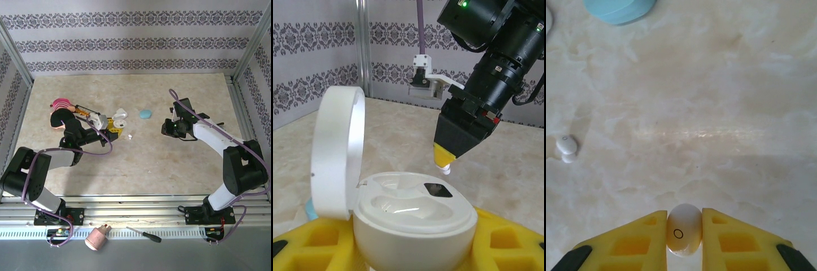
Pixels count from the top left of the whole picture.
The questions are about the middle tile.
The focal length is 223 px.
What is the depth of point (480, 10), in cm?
22.8
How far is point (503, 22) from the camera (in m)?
0.251
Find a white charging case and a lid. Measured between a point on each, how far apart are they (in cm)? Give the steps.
White charging case: at (411, 217), depth ≈ 5.9 cm
Lid: at (338, 153), depth ≈ 5.6 cm
Difference across the image ≈ 2.5 cm
Depth difference = 5.9 - 5.6 = 0.3 cm
Total distance = sqrt(difference across the image^2 + depth difference^2) = sqrt(2.5^2 + 0.3^2) = 2.5 cm
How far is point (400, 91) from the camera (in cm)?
82.1
